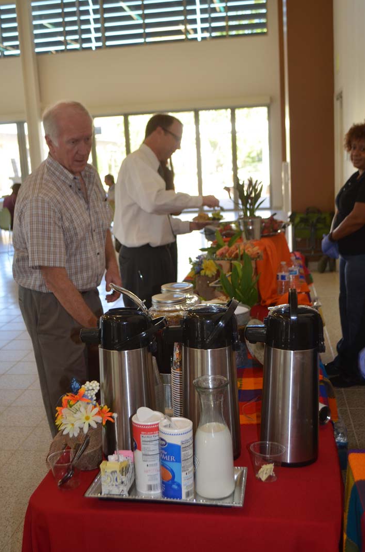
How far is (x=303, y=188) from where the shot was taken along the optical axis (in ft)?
24.2

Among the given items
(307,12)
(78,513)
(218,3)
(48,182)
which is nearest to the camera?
(78,513)

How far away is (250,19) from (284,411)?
14108 mm

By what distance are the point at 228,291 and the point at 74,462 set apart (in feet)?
4.40

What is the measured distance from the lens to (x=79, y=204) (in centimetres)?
205

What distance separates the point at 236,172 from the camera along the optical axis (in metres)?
14.8

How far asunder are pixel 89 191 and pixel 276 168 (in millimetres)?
12672

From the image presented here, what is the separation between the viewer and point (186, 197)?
10.5ft

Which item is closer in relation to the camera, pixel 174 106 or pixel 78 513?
pixel 78 513

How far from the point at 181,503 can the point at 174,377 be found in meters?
0.35

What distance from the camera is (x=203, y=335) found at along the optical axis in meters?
1.17

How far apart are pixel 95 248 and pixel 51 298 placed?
0.27 m

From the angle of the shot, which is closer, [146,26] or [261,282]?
[261,282]

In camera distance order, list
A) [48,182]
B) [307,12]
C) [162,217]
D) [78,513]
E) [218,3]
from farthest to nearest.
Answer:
1. [218,3]
2. [307,12]
3. [162,217]
4. [48,182]
5. [78,513]

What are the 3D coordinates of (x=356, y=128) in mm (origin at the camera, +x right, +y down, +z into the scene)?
(1000, -846, 3144)

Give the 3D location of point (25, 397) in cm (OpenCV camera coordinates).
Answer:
(-102, 78, 351)

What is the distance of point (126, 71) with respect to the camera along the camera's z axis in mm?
14096

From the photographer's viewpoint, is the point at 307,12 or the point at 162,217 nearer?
the point at 162,217

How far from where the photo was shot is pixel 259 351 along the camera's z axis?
5.60 feet

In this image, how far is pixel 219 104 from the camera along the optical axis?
13.9m

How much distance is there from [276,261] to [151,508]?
222 centimetres

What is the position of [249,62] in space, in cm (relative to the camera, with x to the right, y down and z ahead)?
(165, -530, 1358)

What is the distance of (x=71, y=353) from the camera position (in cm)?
205
